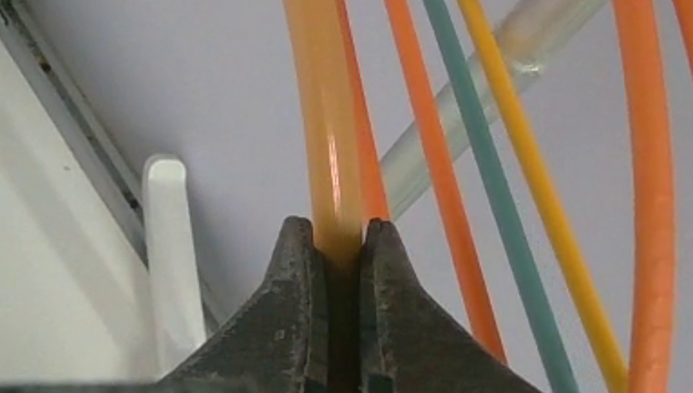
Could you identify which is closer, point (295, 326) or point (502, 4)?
point (295, 326)

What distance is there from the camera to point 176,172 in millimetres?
590

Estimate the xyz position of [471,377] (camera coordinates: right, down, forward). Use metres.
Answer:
(0.013, 0.018, 0.080)

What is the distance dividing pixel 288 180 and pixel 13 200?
196mm

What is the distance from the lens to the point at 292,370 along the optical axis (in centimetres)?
8.0

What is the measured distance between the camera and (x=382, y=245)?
0.409ft

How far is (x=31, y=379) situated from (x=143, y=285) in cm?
9.8

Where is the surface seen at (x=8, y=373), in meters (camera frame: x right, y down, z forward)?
(-0.209, 0.109, 0.490)

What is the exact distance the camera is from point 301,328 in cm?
9.3

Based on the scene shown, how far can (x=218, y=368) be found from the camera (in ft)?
0.266

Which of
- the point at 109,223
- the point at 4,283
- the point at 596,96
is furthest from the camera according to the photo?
the point at 109,223

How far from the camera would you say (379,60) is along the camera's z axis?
43.7 centimetres

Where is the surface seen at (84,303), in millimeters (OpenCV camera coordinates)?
(-177, 71, 534)

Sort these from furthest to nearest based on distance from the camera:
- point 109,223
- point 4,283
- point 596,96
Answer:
point 109,223 → point 4,283 → point 596,96

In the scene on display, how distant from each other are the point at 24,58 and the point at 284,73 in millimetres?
263

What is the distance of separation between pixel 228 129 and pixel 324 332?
0.467 meters

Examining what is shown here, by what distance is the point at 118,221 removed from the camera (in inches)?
22.73

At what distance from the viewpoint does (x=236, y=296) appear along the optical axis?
606mm

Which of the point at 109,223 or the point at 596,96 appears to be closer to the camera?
the point at 596,96

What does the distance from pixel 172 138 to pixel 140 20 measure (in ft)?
0.301

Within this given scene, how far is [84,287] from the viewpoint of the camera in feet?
1.772
